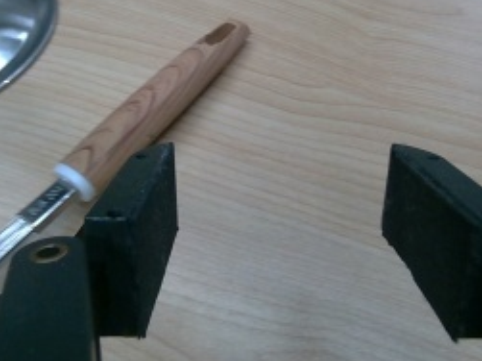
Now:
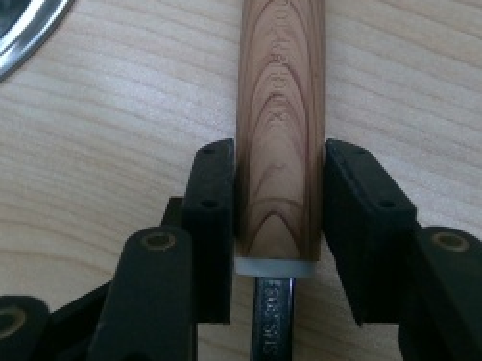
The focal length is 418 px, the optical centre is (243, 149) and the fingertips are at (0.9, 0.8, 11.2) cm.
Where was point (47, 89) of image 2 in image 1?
out of view
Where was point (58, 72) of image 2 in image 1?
[8, 106]
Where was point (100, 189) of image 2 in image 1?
[22, 171]
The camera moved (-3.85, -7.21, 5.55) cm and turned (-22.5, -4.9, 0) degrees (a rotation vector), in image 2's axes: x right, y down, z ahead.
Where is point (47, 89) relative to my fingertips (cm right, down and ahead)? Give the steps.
Match in image 1: out of view, so can't triangulate
Depth ~ 12.6 cm
Right of the camera = (x - centre x) * depth / focal length = (47 - 243) * 12.6 / 418 = -5.9 cm
Down from the camera = (y - centre y) * depth / focal length = (89 - 149) * 12.6 / 418 = -1.8 cm
Offset = (right, down, depth) - fingertips = (-5.9, -1.8, 12.6) - (0.9, 0.8, 11.2) = (-6.8, -2.6, 1.4) cm
If I closed now, would that point be between the fingertips? no
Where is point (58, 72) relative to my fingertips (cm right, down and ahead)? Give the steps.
Match in image 1: (8, 106)
Lens distortion: small
Without the rotation = (8, 106) rotated by (22.5, 4.9, 0) degrees = (27, -70)
Parallax in y = -70 - 72 = -142 px
Pixels from centre = -70 - 149 = -219 px
Depth = (focal length * move down - pixels from centre * move ahead) / parallax = (418 * (-7.21) - (-219) * 5.55) / (-142) = (-3013.78 - (-1215.45)) / (-142) = -1798.33 / (-142) = 12.7 cm
Right of the camera = (x - centre x) * depth / focal length = (58 - 243) * 12.7 / 418 = -5.6 cm
Down from the camera = (y - centre y) * depth / focal length = (72 - 149) * 12.7 / 418 = -2.3 cm
Offset = (right, down, depth) - fingertips = (-5.6, -2.3, 12.7) - (0.9, 0.8, 11.2) = (-6.5, -3.1, 1.5) cm
If I closed now, would that point be between the fingertips? no
